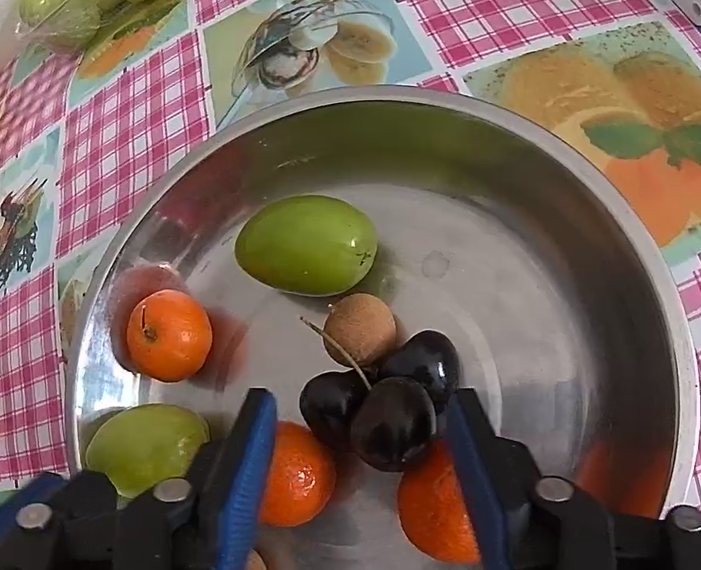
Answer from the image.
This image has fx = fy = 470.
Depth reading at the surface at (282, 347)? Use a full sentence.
The surface at (282, 347) appears at a camera distance of 7.4 inches.
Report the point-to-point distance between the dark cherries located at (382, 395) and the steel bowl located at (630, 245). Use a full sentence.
The segment joining the dark cherries located at (382, 395) and the steel bowl located at (630, 245) has a length of 3.4 inches.
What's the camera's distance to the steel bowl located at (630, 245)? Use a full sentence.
Judging by eye, the steel bowl located at (630, 245) is 4.9 inches from the camera.
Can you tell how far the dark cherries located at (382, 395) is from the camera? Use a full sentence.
The dark cherries located at (382, 395) are at a depth of 5.2 inches.
